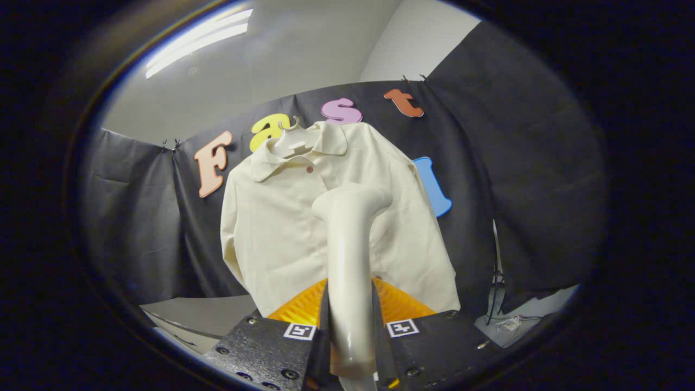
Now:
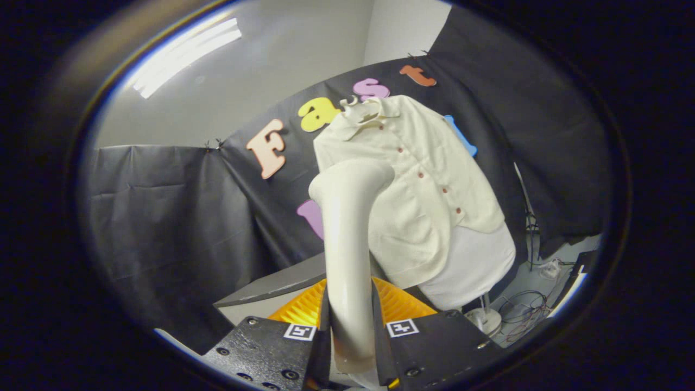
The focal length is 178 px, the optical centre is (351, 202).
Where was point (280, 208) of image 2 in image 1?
[210, 232]
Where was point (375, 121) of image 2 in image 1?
[304, 159]
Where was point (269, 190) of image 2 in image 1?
[204, 210]
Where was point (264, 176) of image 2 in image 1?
[200, 194]
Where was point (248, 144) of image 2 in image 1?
[197, 154]
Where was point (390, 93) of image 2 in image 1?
[361, 120]
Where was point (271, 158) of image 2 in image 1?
[211, 175]
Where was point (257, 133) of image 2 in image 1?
[207, 143]
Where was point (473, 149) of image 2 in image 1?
[447, 203]
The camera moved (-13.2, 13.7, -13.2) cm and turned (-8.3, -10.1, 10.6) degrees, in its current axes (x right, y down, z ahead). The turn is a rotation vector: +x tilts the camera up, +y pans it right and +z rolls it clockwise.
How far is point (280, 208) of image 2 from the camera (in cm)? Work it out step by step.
Same point in image 1: (210, 232)
Lens distortion: too large to triangulate
Depth ≈ 83.8 cm
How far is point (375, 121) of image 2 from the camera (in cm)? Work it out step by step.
Same point in image 1: (304, 159)
Lens distortion: too large to triangulate
Depth ≈ 47.4 cm
